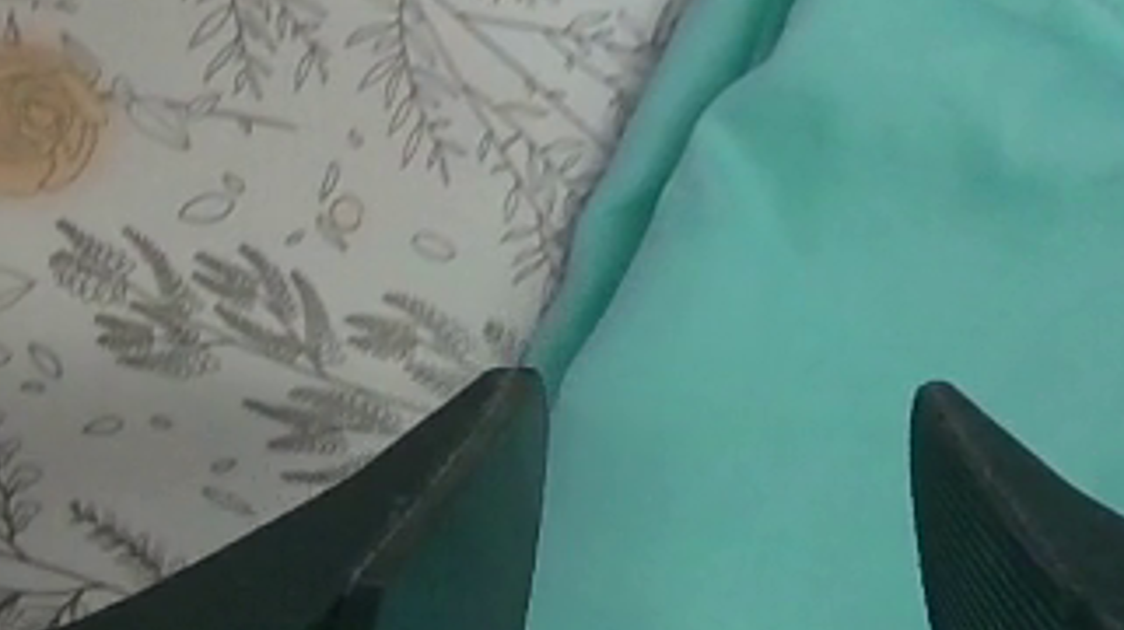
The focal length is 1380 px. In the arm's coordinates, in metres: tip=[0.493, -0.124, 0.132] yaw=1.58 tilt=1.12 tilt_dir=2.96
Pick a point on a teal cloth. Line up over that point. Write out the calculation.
Teal cloth: pixel (922, 152)
Going straight down, the gripper lands at: (502, 454)
Offset right in the image ≈ 0.067 m
Offset up in the image ≈ 0.054 m
Image right, in the arm's axes = (cos(yaw), sin(yaw)) = (cos(1.58), sin(1.58)) = (-0.009, 1.000)
Image up, in the arm's axes = (-sin(yaw), cos(yaw)) = (-1.000, -0.009)
Move = offset right * image right + offset up * image up = 0.067 * (-0.009, 1.000) + 0.054 * (-1.000, -0.009) = (-0.055, 0.067) m
Target = tip + move = (0.493, -0.124) + (-0.055, 0.067) = (0.438, -0.057) m
Distance to move = sqrt((-0.055)^2 + 0.067^2) = 0.087 m
Lined up before moving (within 0.02 m)? 0.087 >= 0.02, so no
